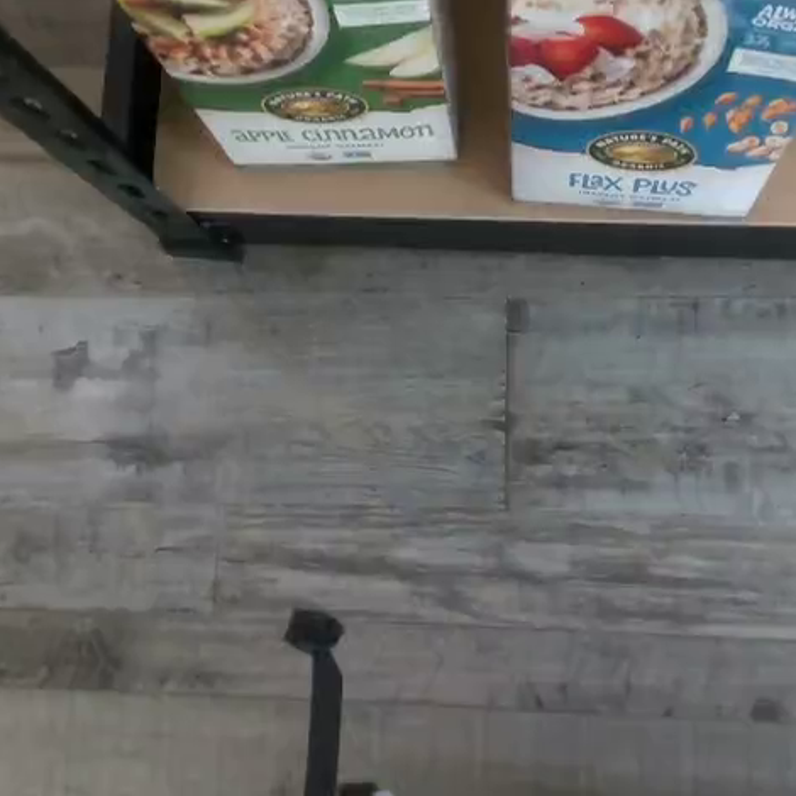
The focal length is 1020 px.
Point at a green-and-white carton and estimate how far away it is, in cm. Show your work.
Location: (298, 71)
Edges: (170, 73), (451, 73)
Size in pixels = 451 - 170 = 281 px
Real size: about 12.6 cm
Distance = focal length * real size / size in pixels = 1020 * 12.6 / 281 = 45.7 cm
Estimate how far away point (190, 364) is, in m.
0.649
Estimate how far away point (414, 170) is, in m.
0.566
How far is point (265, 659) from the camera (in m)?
0.627
